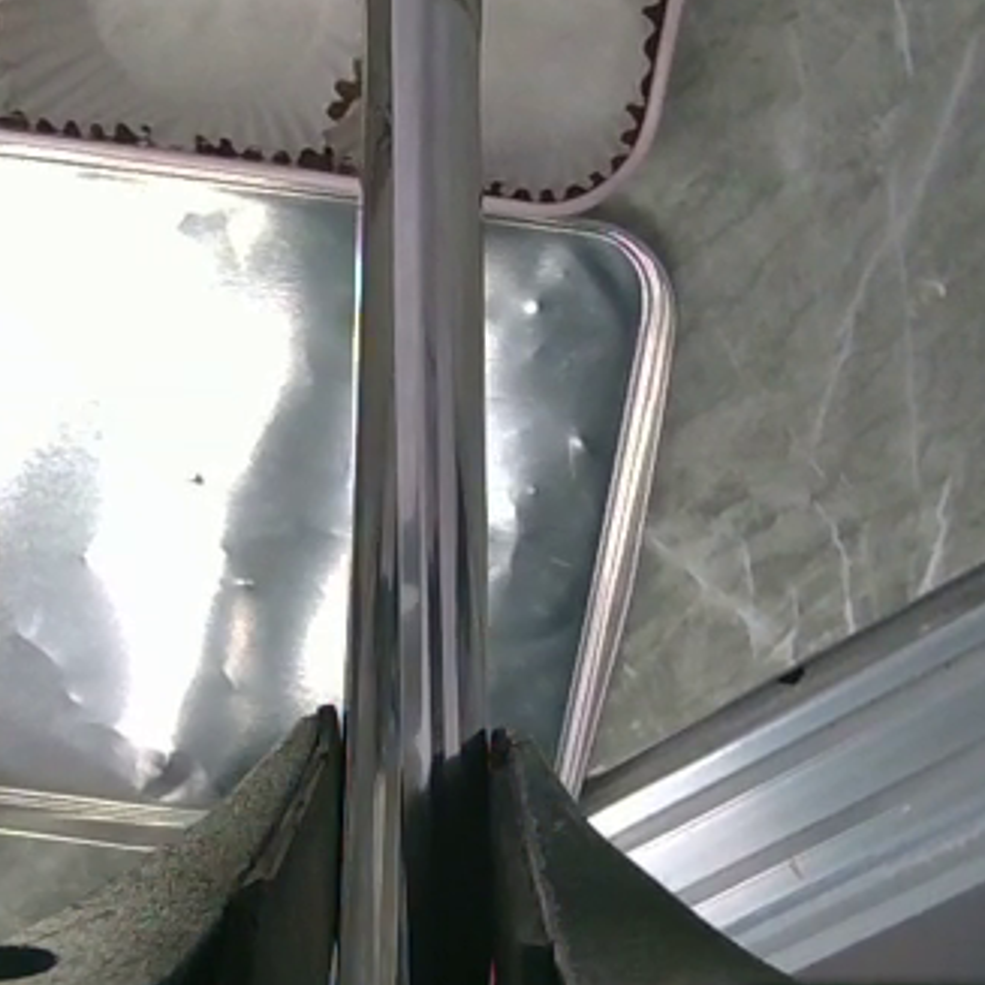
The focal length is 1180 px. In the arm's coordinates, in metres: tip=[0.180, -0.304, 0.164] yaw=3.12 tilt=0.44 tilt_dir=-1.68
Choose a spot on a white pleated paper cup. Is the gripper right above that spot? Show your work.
White pleated paper cup: at (188, 13)
Going straight down, the gripper lands at: (422, 749)
Error right in the image ≈ -0.047 m
Error up in the image ≈ 0.086 m
Image right, in the arm's axes = (cos(yaw), sin(yaw)) = (cos(3.12), sin(3.12)) = (-1.000, 0.022)
Image up, in the arm's axes = (-sin(yaw), cos(yaw)) = (-0.022, -1.000)
Move = error right × image right + error up × image up = -0.047 × (-1.000, 0.022) + 0.086 × (-0.022, -1.000) = (0.045, -0.087) m
New position = tip + move = (0.180, -0.304) + (0.045, -0.087) = (0.225, -0.391) m
Length of the move = √(0.045² + (-0.087)²) = 0.098 m
Lined up (within 0.02 m)? 0.098 ≥ 0.02, so no
